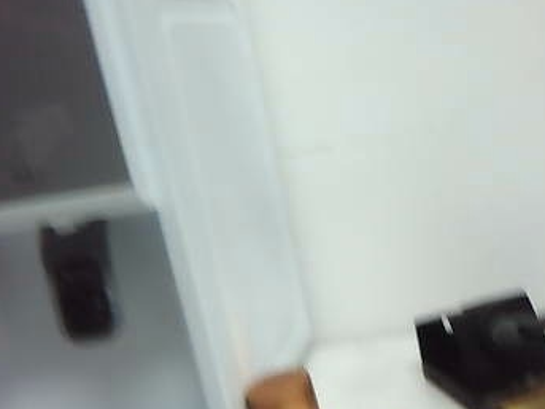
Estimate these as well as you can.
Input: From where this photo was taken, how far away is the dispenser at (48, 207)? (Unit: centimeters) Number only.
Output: 43.9
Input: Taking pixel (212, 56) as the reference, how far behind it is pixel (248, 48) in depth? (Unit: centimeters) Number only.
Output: 8.7
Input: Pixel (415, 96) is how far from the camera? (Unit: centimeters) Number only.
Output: 63.2
